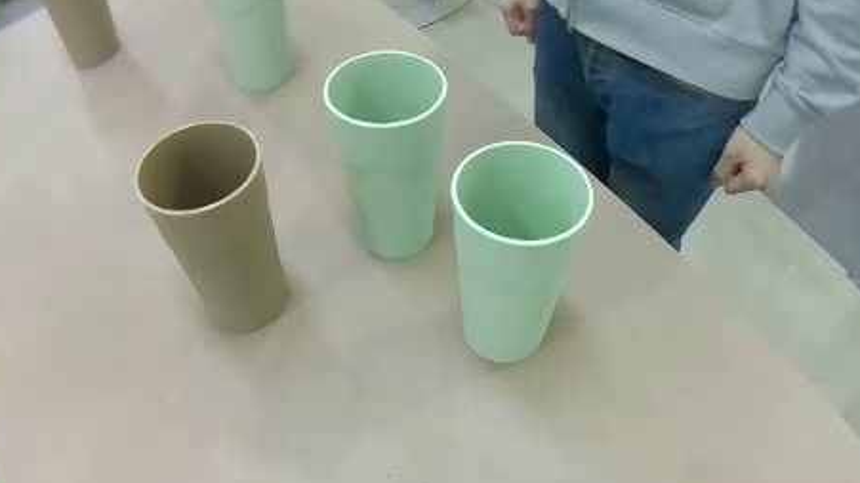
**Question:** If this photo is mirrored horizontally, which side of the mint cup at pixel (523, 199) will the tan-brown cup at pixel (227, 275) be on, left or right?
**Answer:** right

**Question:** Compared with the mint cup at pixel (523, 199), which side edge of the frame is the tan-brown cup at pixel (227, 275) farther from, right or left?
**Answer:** right

